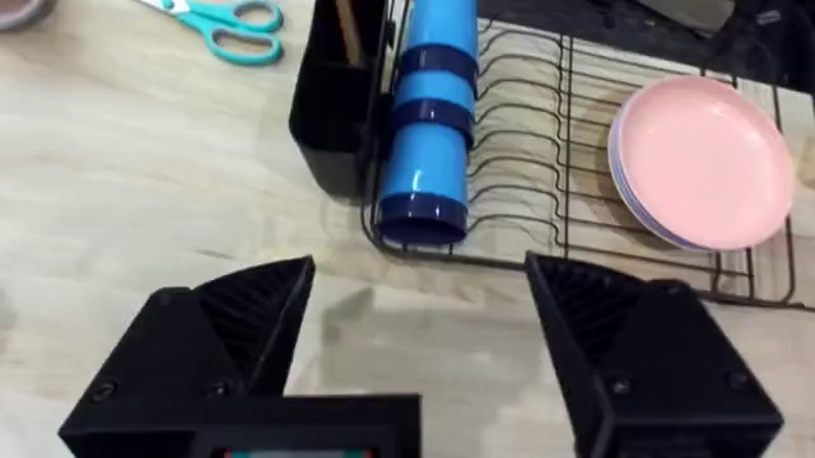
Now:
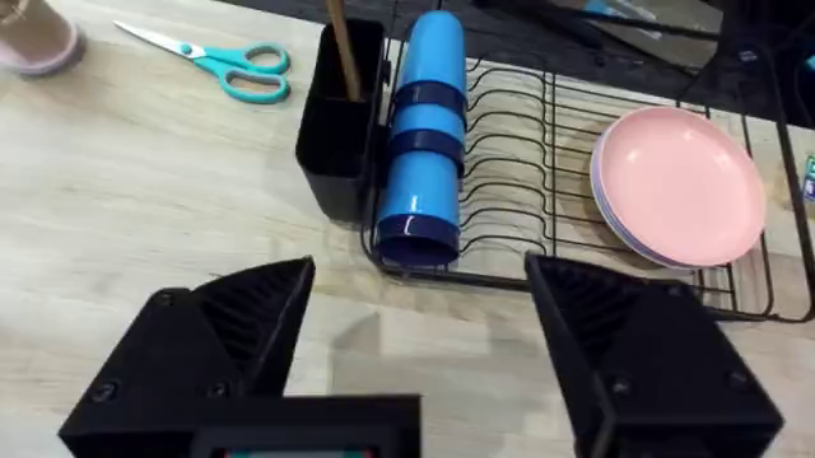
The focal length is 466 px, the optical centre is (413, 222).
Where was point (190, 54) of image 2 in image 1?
[172, 9]
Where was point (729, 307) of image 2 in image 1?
[745, 291]
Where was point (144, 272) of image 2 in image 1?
[129, 249]
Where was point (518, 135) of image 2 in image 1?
[532, 105]
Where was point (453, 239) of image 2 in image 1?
[460, 219]
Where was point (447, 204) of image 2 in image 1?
[454, 181]
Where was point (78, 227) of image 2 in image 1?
[56, 199]
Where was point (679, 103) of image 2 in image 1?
[704, 72]
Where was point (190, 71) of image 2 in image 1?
[173, 29]
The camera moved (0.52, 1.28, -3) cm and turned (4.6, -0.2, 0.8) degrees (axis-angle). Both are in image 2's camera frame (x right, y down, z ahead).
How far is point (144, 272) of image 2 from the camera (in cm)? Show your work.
Match in image 1: (129, 249)
Lens distortion: small
Without the rotation = (129, 249) rotated by (-4.6, 0.2, -0.8) degrees = (130, 291)
Shift in y = 291 - 272 = 19 px
Pixels from centre = 291 - 222 = 69 px
Depth = (focal length * move down - pixels from centre * move ahead) / shift = (466 * 1.28 - 69 * (-3)) / 19 = (596.48 - (-207)) / 19 = 803.48 / 19 = 42.3 cm
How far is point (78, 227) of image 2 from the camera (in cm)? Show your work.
Match in image 1: (56, 199)
Lens distortion: small
Without the rotation = (56, 199) rotated by (-4.6, 0.2, -0.8) degrees = (59, 241)
Shift in x = 59 - 78 = -19 px
Pixels from centre = 59 - 413 = -354 px
Depth = (focal length * move right - pixels from centre * move ahead) / shift = (466 * 0.52 - (-354) * (-3)) / (-19) = (242.32 - 1062) / (-19) = -819.68 / (-19) = 43.1 cm
